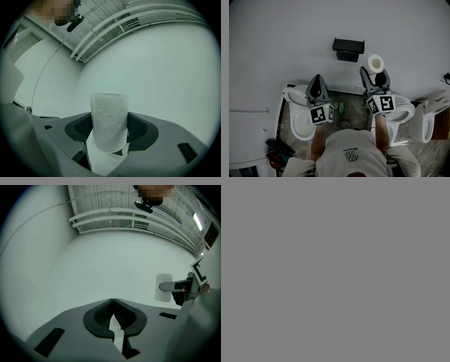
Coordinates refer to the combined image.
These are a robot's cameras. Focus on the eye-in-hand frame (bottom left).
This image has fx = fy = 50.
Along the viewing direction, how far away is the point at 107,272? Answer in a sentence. In this image, the depth of the point at 107,272 is roughly 49.5cm.
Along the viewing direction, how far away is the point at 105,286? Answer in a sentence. In this image, the depth of the point at 105,286 is roughly 43.1cm.
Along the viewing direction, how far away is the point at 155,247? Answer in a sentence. In this image, the depth of the point at 155,247 is roughly 72.7cm.
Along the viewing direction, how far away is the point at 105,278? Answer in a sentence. In this image, the depth of the point at 105,278 is roughly 46.7cm.
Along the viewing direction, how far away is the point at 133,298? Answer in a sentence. In this image, the depth of the point at 133,298 is roughly 37.0cm.
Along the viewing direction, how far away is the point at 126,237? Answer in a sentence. In this image, the depth of the point at 126,237 is roughly 87.0cm.
